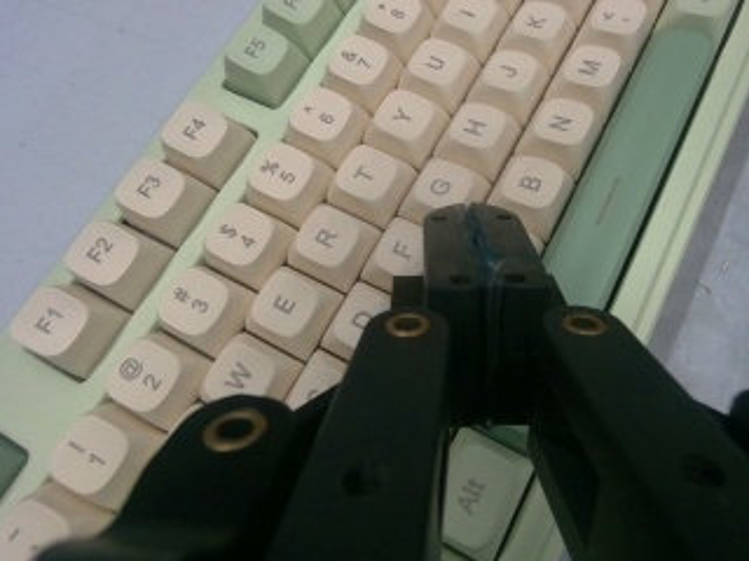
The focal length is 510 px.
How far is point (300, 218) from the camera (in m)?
0.126
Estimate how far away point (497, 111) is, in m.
0.129
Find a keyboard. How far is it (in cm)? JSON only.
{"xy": [373, 111], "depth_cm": 13.6}
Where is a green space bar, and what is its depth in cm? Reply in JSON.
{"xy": [595, 232], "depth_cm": 11.6}
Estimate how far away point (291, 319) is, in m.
0.116
